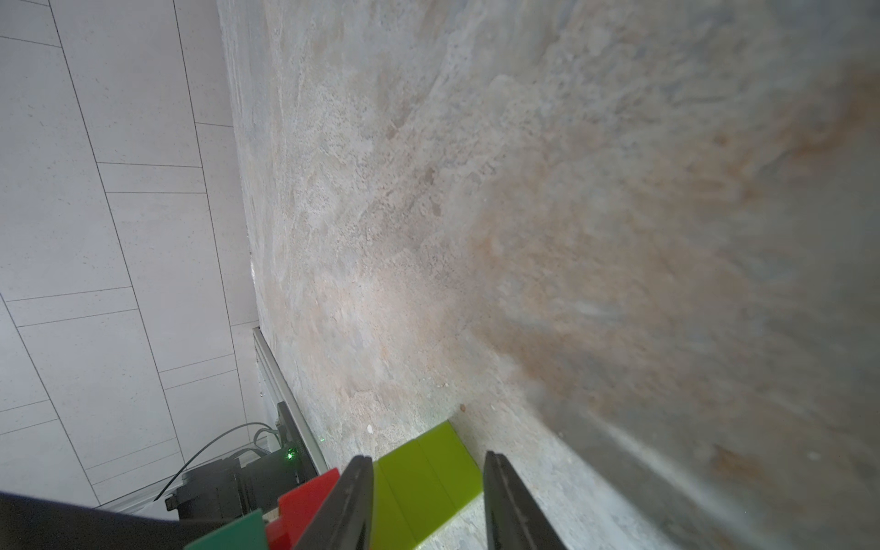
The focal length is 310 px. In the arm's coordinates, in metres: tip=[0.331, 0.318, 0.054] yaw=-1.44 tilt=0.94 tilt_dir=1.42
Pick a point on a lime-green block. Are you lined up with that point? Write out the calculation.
Lime-green block: at (459, 474)
Where the gripper would land if lowered vertically: (508, 417)
Gap right in the picture ≈ -0.015 m
Gap up in the picture ≈ -0.030 m
Picture right, in the arm's axes = (cos(yaw), sin(yaw)) = (cos(-1.44), sin(-1.44)) = (0.130, -0.991)
Picture up, in the arm's axes = (-sin(yaw), cos(yaw)) = (0.991, 0.130)
Move = gap right × picture right + gap up × picture up = -0.015 × (0.130, -0.991) + (-0.030) × (0.991, 0.130) = (-0.032, 0.011) m
Goal = tip + move = (0.331, 0.318) + (-0.032, 0.011) = (0.299, 0.329) m
Distance to move = √((-0.032)² + 0.011²) = 0.034 m
Lined up (within 0.02 m)? 0.034 ≥ 0.02, so no
